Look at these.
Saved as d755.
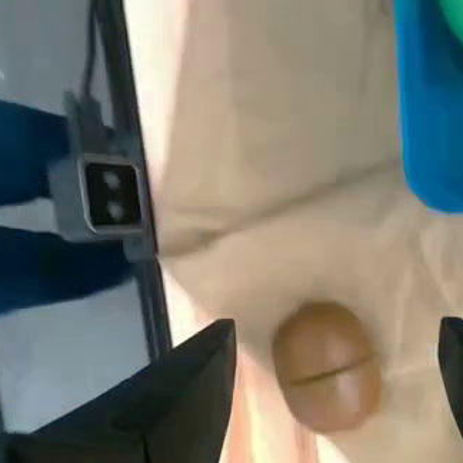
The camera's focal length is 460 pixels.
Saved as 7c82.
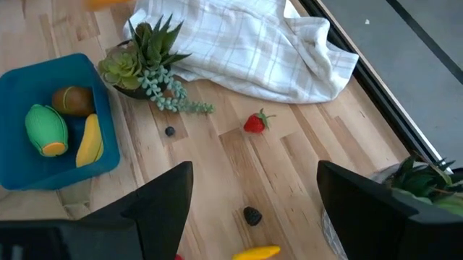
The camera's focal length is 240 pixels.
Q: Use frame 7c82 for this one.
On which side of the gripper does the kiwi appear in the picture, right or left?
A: left
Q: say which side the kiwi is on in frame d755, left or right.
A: right
